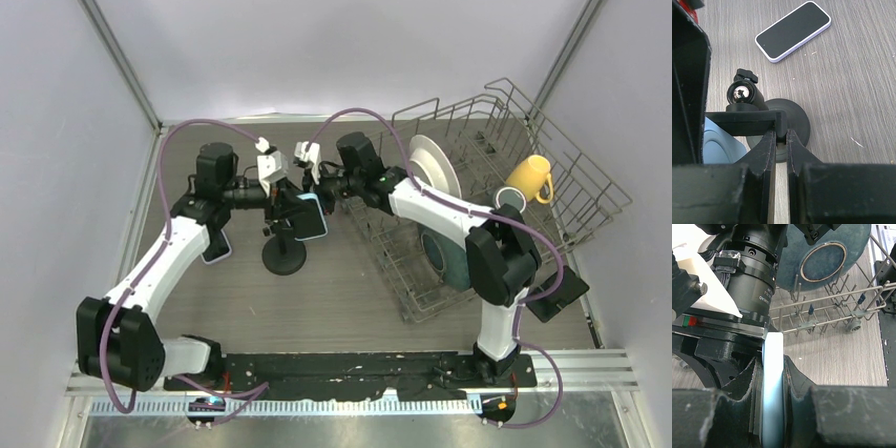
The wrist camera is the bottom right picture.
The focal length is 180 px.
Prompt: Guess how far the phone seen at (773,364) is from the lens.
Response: 4.1 inches

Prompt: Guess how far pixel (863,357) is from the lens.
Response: 16.7 inches

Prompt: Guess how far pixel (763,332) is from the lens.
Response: 4.3 inches

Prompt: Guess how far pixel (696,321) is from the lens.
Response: 4.4 inches

